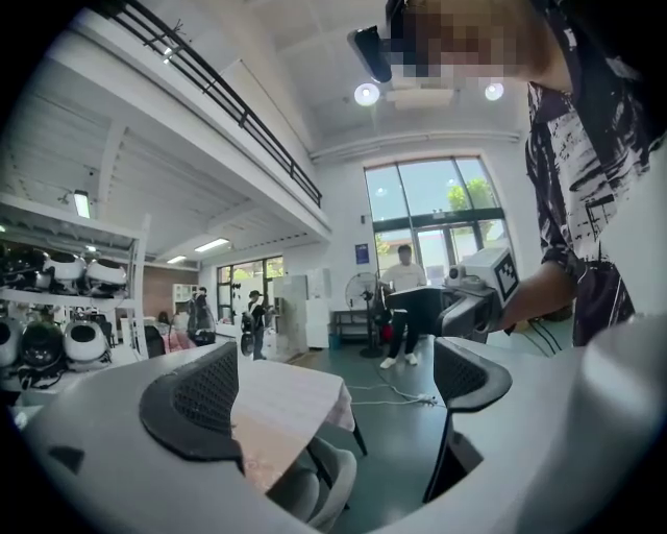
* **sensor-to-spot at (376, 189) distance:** 4.1 metres
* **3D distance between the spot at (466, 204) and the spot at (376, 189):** 2.5 metres
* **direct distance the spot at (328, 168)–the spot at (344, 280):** 3.3 metres
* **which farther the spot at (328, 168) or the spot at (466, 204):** The spot at (328, 168)
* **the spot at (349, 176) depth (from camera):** 4.0 metres
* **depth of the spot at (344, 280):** 3.7 metres
